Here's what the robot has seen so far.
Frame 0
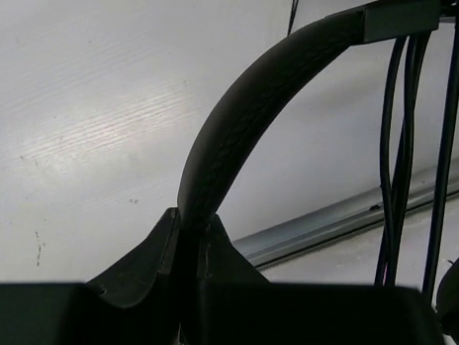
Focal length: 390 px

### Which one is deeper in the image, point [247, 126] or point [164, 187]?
point [164, 187]

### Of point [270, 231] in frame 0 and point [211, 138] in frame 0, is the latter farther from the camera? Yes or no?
No.

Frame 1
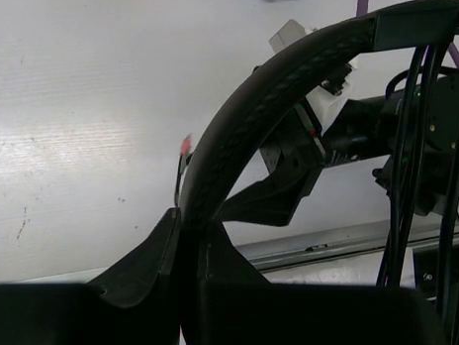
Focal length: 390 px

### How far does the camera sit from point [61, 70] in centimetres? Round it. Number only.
48

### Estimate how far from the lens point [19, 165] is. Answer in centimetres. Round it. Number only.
47

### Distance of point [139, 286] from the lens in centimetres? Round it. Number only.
8

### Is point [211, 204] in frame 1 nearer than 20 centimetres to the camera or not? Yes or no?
Yes.

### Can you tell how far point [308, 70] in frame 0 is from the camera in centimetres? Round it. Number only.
11

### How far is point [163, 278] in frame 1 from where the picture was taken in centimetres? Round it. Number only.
8

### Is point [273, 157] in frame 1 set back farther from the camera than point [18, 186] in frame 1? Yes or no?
No.

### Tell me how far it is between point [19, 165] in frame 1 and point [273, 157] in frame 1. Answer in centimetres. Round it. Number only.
32

